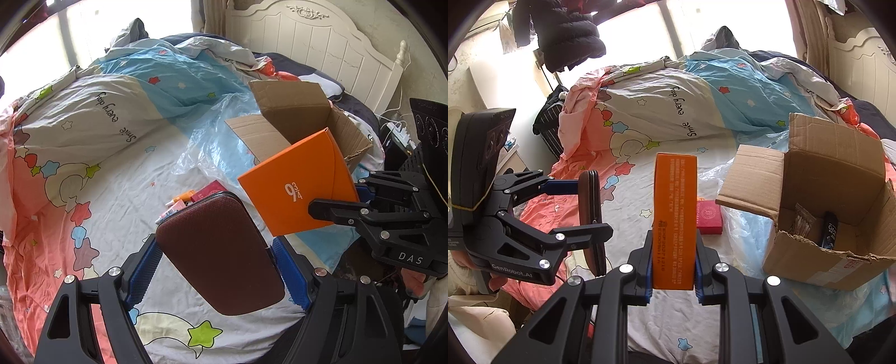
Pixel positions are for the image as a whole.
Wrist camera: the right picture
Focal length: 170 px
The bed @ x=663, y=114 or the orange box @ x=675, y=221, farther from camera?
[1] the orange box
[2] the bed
[2]
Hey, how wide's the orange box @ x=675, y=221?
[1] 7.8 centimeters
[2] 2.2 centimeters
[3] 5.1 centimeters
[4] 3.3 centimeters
[2]
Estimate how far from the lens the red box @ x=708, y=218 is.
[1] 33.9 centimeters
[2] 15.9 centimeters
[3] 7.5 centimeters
[1]
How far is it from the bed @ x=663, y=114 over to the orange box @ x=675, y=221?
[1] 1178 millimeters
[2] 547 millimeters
[2]
